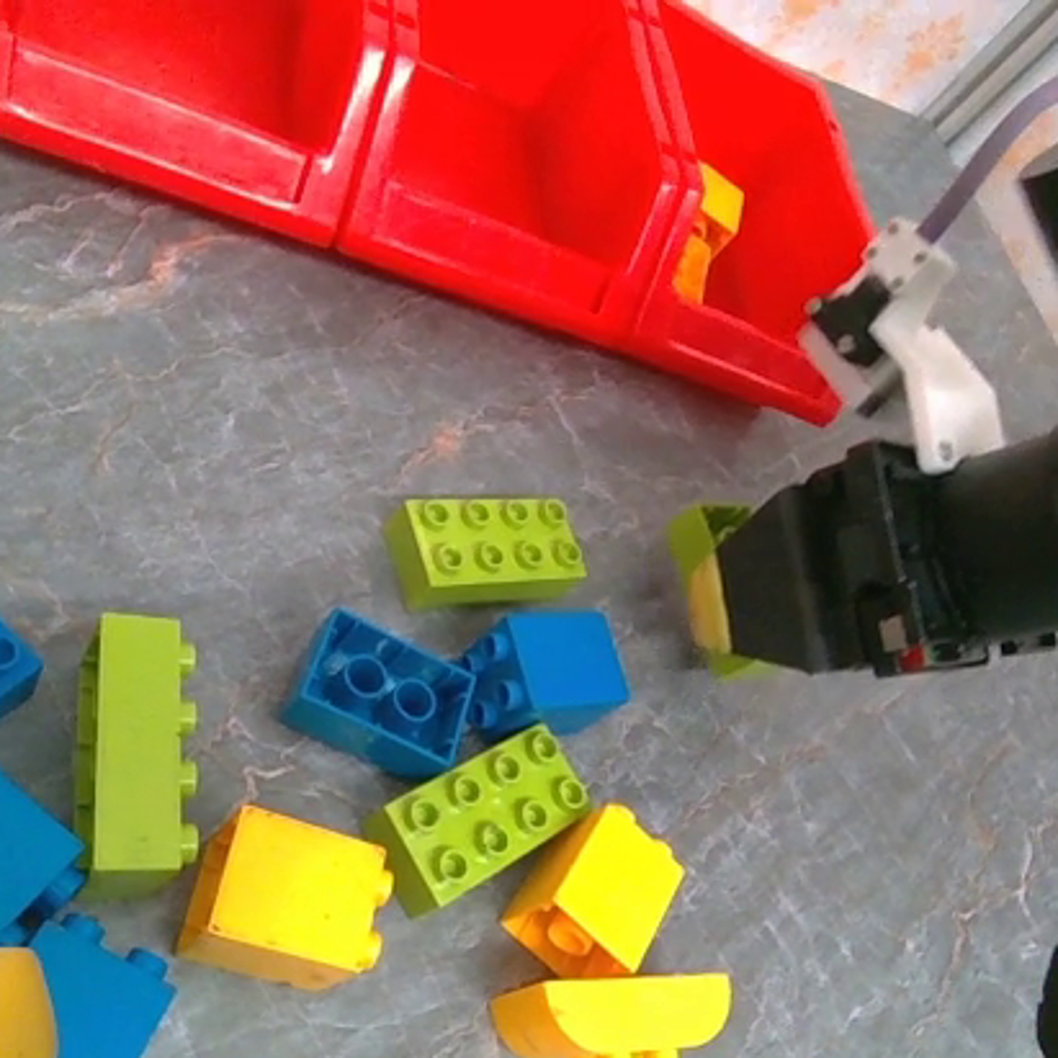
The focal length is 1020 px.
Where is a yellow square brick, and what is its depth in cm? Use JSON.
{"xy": [289, 889], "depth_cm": 24.1}
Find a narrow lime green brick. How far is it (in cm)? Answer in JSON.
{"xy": [135, 719], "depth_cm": 24.0}
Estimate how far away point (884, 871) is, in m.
0.396
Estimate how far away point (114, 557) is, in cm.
28.9
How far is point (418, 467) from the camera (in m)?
0.362
